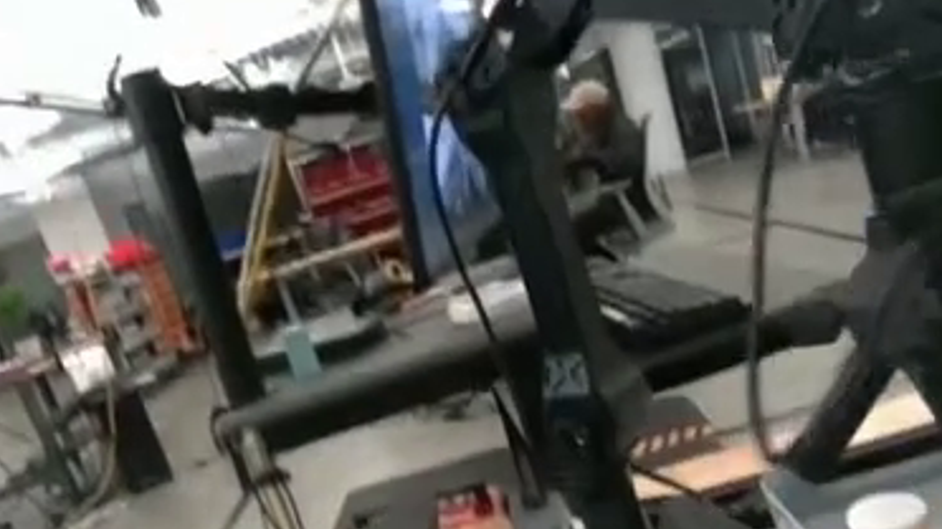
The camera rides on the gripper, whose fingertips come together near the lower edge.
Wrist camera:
### How far does the hand have to reach forward to get level with the white cap?
0.334 metres.

### Is the white cap left or right of the robot hand?
Right.

